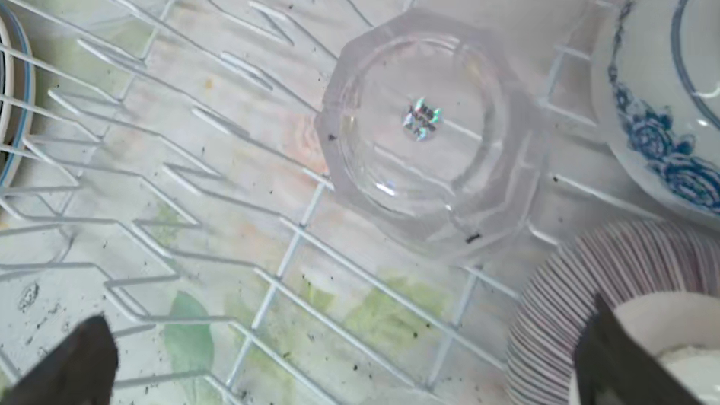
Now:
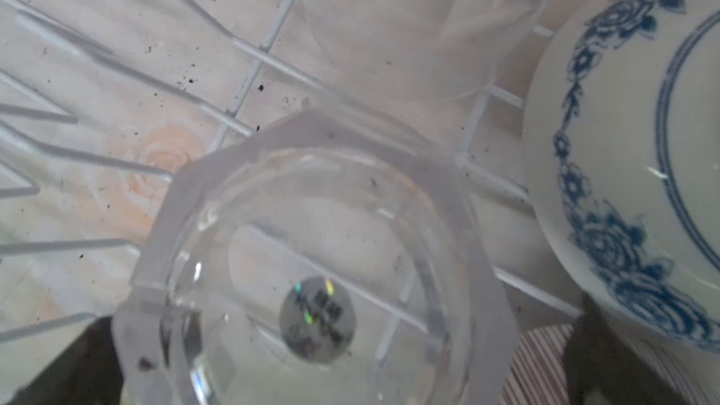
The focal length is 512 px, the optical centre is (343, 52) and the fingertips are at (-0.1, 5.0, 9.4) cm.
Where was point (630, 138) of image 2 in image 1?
[655, 52]
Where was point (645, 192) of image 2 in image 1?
[669, 88]
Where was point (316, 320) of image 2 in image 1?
[420, 120]
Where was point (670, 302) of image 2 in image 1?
[701, 173]
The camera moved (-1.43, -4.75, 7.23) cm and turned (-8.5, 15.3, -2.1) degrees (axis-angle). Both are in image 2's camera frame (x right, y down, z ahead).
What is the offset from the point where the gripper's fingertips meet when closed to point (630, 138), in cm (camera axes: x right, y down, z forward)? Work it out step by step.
Match in image 1: (655, 52)
Lens distortion: small
Without the rotation = (655, 52) rotated by (8.5, -15.3, 2.1) degrees = (493, -13)
Shift in y = -13 - 138 = -151 px
Pixels from centre = -13 - 52 = -65 px
Depth = (focal length * move down - pixels from centre * move ahead) / shift = (512 * (-4.75) - (-65) * 7.23) / (-151) = (-2432 - (-469.95)) / (-151) = -1962.05 / (-151) = 13.0 cm
Right of the camera: about 7.3 cm
Down from the camera: about 2.0 cm
Offset = (right, down, depth) - fingertips = (7.3, 2.0, 13.0) - (-0.1, 5.0, 9.4) = (7.4, -3.0, 3.6) cm
Between the fingers? no
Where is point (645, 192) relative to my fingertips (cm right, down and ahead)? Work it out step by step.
Match in image 1: (669, 88)
Lens distortion: small
Without the rotation = (669, 88) rotated by (8.5, -15.3, 2.1) degrees = (501, 20)
Shift in y = 20 - 192 = -172 px
Pixels from centre = 20 - 52 = -32 px
Depth = (focal length * move down - pixels from centre * move ahead) / shift = (512 * (-4.75) - (-32) * 7.23) / (-172) = (-2432 - (-231.36)) / (-172) = -2200.64 / (-172) = 12.8 cm
Right of the camera: about 7.6 cm
Down from the camera: about 3.3 cm
Offset = (right, down, depth) - fingertips = (7.6, 3.3, 12.8) - (-0.1, 5.0, 9.4) = (7.7, -1.7, 3.4) cm
Between the fingers? no
